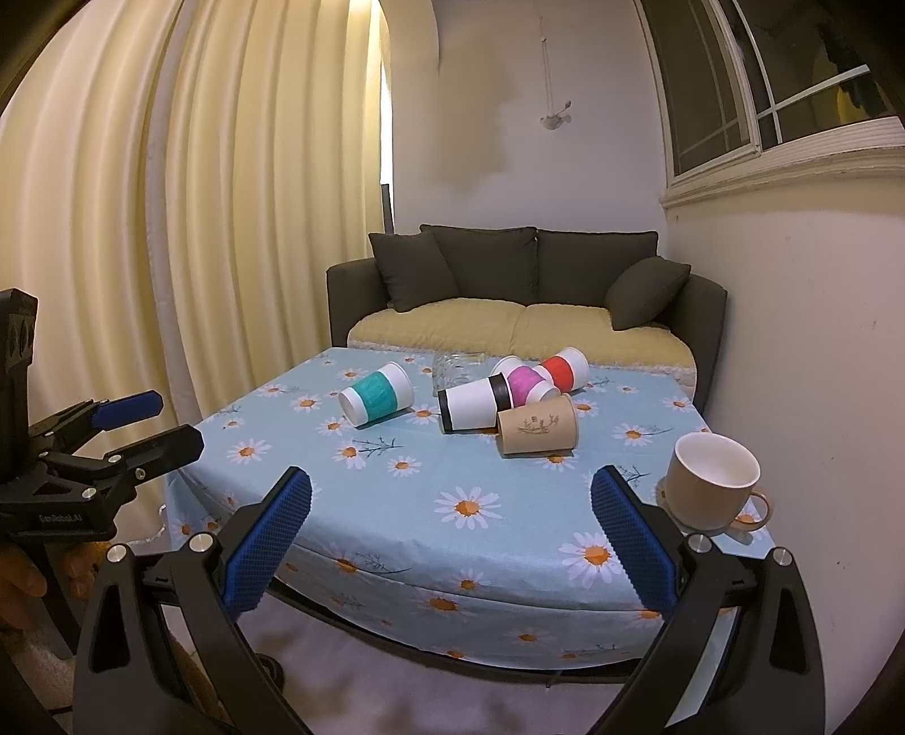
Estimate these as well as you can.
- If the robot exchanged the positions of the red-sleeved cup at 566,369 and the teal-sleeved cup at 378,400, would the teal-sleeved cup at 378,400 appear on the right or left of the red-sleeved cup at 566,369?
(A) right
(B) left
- A
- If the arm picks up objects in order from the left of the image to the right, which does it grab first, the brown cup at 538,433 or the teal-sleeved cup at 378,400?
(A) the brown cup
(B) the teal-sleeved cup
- B
